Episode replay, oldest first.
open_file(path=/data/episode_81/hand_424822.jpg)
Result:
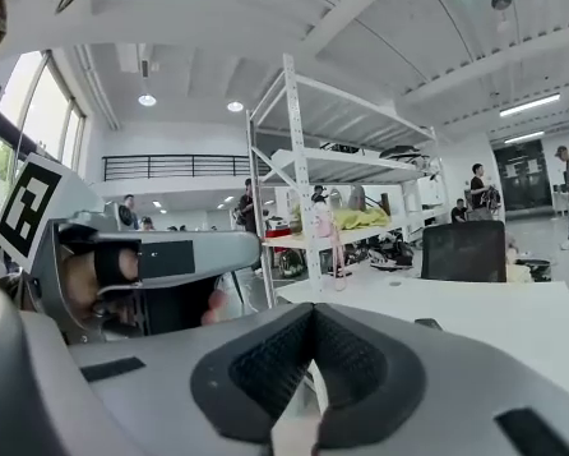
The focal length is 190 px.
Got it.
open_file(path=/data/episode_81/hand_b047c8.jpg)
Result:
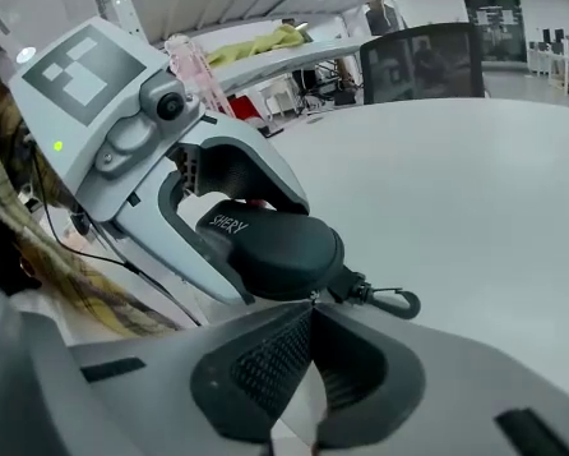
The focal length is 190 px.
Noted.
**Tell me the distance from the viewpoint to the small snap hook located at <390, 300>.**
12 centimetres.

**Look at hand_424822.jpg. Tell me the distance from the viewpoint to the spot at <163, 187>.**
Looks like 603 centimetres.

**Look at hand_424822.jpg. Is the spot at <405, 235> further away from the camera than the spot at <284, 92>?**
Yes.

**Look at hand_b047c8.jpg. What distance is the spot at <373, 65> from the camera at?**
Its depth is about 58 centimetres.

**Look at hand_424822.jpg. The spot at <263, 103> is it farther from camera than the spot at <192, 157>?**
No.

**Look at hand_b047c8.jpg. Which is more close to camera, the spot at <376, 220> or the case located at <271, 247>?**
The case located at <271, 247>, by the look of it.

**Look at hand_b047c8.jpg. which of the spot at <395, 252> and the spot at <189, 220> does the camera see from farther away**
I'd go with the spot at <189, 220>.

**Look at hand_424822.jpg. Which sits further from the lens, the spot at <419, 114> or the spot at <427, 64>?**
The spot at <419, 114>, I'd say.

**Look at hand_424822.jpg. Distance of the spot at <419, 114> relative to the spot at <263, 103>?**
Around 357 centimetres, point to point.

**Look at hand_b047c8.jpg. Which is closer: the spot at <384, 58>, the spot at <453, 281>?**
Going with the spot at <453, 281>.

